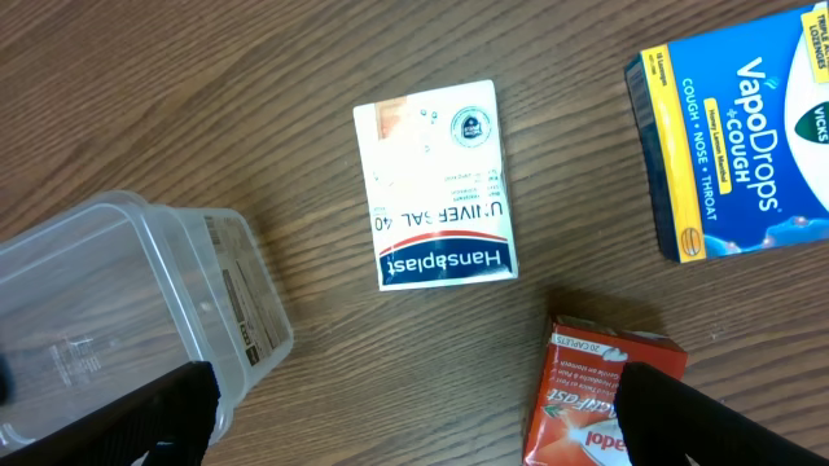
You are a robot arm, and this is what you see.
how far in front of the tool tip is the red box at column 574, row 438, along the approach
3.7 in

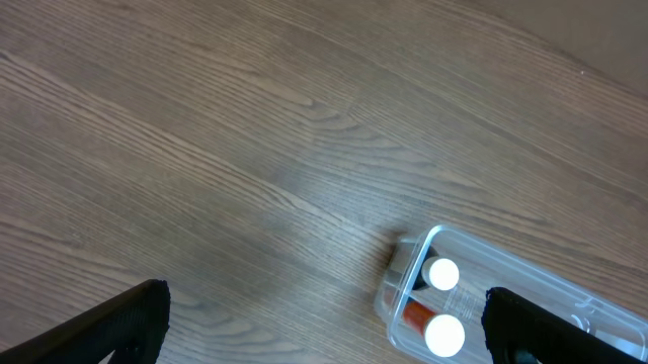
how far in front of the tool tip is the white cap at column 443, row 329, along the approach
4.9 in

